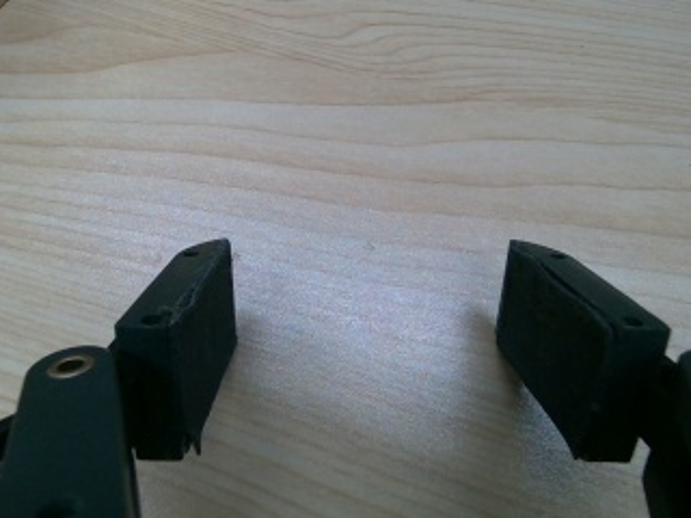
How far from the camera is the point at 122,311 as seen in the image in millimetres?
108

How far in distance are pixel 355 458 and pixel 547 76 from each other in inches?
5.09

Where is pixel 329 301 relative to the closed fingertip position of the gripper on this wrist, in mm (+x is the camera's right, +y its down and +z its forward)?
(-9, 3, -2)

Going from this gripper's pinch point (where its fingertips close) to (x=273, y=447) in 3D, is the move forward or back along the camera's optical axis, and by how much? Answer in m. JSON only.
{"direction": "back", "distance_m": 0.018}

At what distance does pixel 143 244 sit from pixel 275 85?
65 mm

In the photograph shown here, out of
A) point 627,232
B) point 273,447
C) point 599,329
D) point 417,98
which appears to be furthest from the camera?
point 417,98

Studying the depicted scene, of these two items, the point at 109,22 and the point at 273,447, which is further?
the point at 109,22

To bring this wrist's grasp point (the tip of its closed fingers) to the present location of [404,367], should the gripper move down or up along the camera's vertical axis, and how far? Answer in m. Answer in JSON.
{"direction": "down", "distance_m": 0.017}

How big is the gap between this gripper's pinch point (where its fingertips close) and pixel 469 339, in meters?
0.027

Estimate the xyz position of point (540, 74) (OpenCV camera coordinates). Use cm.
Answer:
(6.2, -5.9, 15.1)

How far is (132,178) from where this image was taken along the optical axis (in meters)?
0.127

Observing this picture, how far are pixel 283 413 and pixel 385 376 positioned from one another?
0.023 meters

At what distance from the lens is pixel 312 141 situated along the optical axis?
0.135 meters

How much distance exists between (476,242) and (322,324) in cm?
4.4

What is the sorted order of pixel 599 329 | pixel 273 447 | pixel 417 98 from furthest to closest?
pixel 417 98 → pixel 273 447 → pixel 599 329

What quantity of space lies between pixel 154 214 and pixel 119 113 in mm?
41

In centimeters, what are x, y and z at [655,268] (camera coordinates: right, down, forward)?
(7.6, 0.2, 11.8)

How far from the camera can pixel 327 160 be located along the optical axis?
13.1cm

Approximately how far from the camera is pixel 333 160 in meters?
0.132

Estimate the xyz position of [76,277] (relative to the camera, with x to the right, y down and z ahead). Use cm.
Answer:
(-6.5, 0.4, 11.2)

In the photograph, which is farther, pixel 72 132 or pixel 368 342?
pixel 72 132

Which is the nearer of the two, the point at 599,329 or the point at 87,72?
the point at 599,329

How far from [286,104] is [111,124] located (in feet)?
0.171

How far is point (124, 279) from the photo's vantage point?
0.367 feet

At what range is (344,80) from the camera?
14.7 centimetres

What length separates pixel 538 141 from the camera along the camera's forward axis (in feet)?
0.450

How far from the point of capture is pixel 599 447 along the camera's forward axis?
0.232 feet
